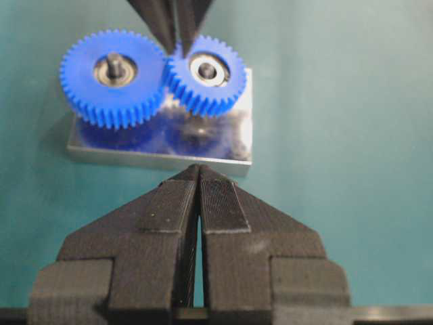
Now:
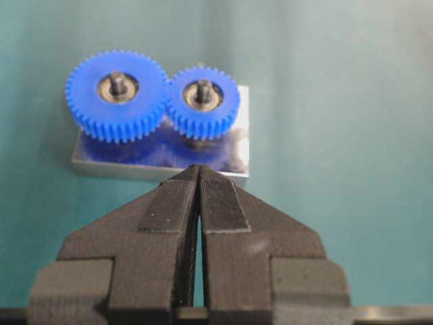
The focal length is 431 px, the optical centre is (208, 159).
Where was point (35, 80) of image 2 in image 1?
[28, 62]
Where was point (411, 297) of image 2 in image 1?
[420, 287]
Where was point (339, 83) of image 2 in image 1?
[346, 65]
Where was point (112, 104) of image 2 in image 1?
[110, 88]
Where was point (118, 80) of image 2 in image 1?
[115, 62]
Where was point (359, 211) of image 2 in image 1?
[366, 199]
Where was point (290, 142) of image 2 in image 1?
[295, 127]
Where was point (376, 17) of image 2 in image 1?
out of view
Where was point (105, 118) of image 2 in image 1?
[102, 102]
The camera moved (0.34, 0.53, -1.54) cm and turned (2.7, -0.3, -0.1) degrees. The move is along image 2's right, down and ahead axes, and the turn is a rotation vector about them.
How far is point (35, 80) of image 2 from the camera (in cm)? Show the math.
Match in image 1: (28, 62)
Lens distortion: small
Corrected for the turn = (28, 62) rotated by (-2.7, 0.3, 0.1) degrees = (32, 83)
Parallax in x = 32 − 35 = -3 px, too small to triangulate
Depth by eye ≈ 44.0 cm
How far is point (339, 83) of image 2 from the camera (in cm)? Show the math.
Match in image 1: (346, 65)
Lens distortion: small
Corrected for the turn = (346, 65) rotated by (-2.7, 0.3, 0.1) degrees = (347, 86)
Parallax in x = 347 − 339 = 8 px, too small to triangulate
Depth by eye ≈ 47.2 cm
